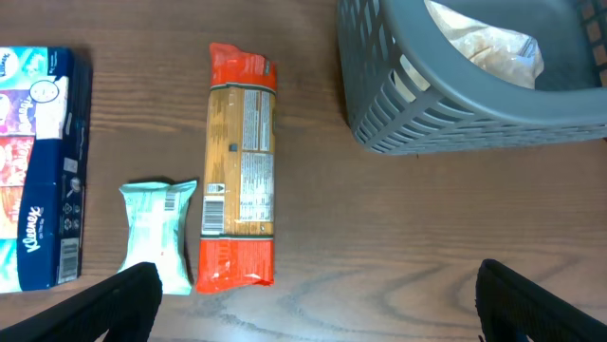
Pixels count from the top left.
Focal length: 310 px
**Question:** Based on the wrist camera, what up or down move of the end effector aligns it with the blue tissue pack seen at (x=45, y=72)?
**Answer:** up 2.2 centimeters

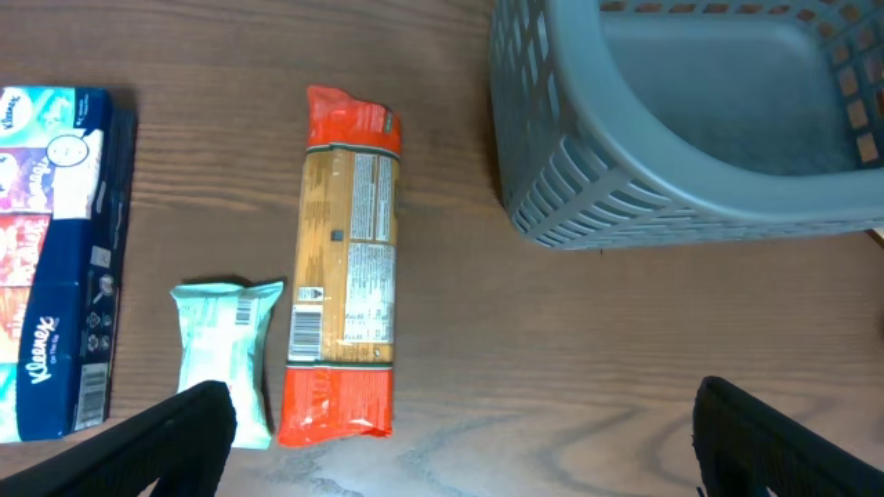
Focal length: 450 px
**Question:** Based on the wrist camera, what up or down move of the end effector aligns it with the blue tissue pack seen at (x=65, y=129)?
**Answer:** up 0.5 centimeters

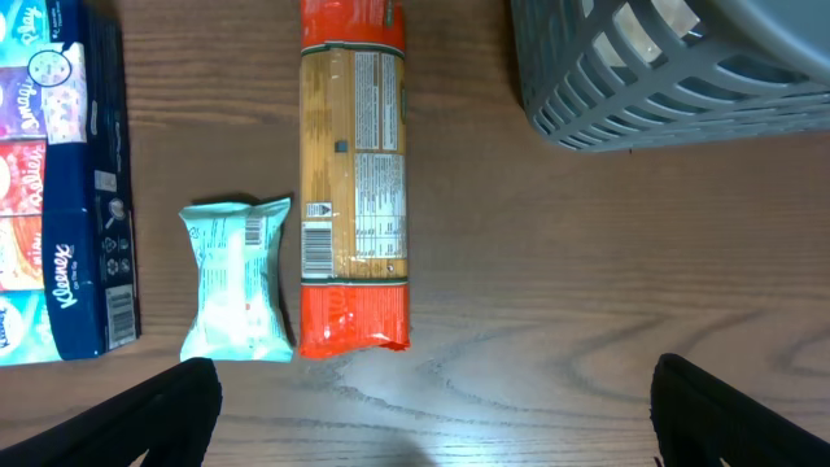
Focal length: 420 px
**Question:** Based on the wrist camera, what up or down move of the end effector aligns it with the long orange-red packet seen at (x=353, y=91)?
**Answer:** up 2.9 centimeters

